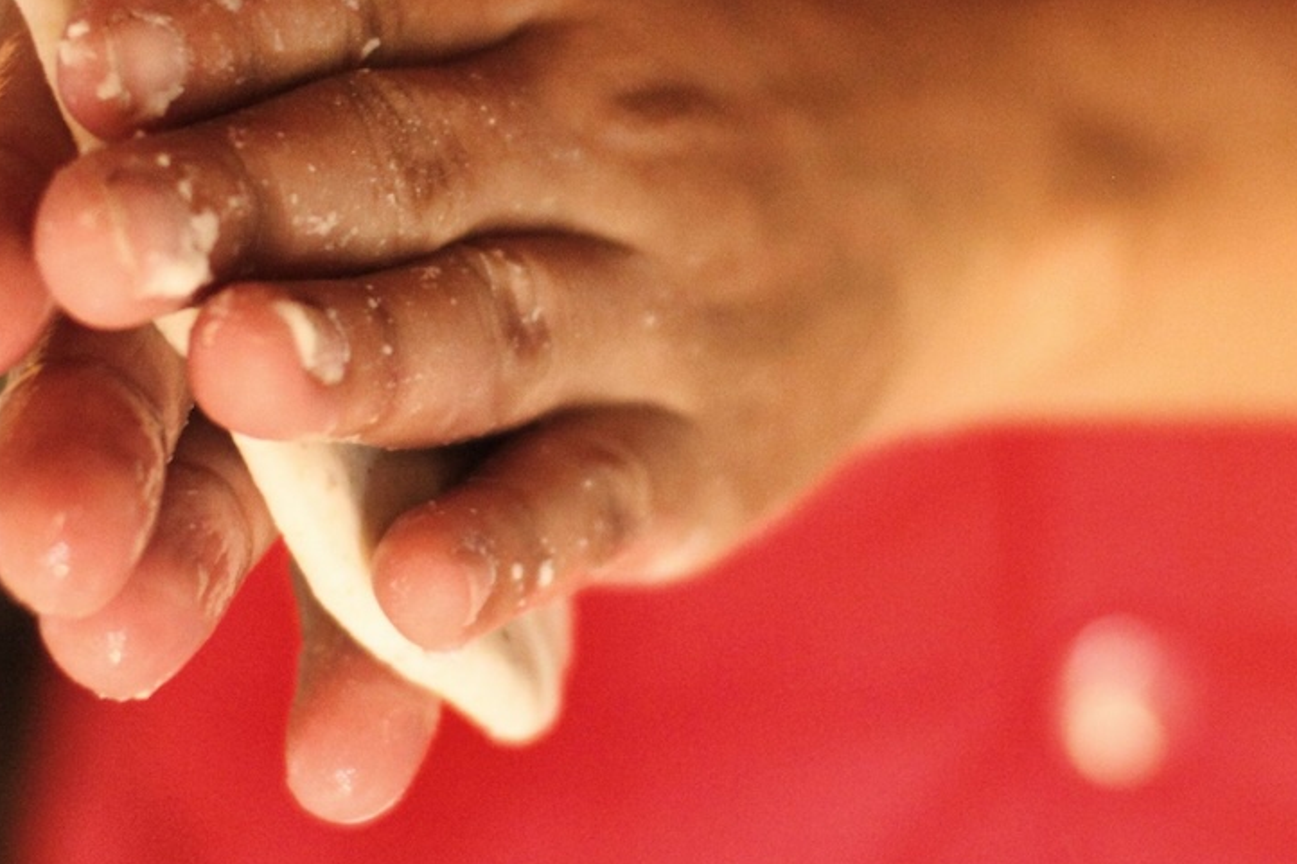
Measured from the camera, the shirt button at (x=1120, y=703) is 13 in away.
Given pixel (x=924, y=591) and pixel (x=507, y=211), the farther one from the lens is pixel (x=924, y=591).
Of pixel (x=582, y=4) and pixel (x=609, y=714), the shallower in depth is pixel (x=582, y=4).
The 3D distance between pixel (x=609, y=714) and the shirt button at (x=1120, y=703) comes to 3 in.
